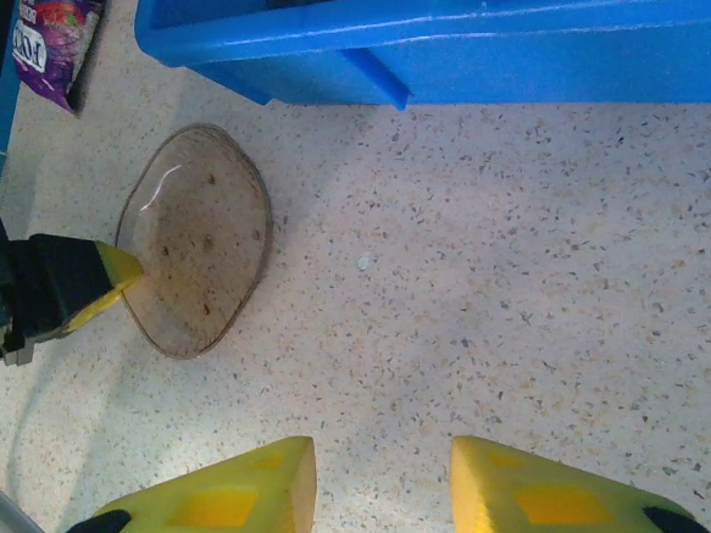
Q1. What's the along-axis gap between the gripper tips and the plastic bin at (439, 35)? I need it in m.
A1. Along the tool axis, the plastic bin at (439, 35) sits beyond the tool tip by 0.102 m.

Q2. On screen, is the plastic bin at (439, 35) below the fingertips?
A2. No.

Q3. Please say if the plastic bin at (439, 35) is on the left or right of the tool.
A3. From the hand's current position, the plastic bin at (439, 35) is to the right.

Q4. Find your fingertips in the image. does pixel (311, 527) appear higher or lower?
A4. In the image, pixel (311, 527) appears lower than the fingertips.

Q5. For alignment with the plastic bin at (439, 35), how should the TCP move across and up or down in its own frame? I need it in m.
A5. In the gripper's own frame, pointing the fingers straight at the plastic bin at (439, 35) calls for a shift of 0.019 m to the right and 0.076 m up.

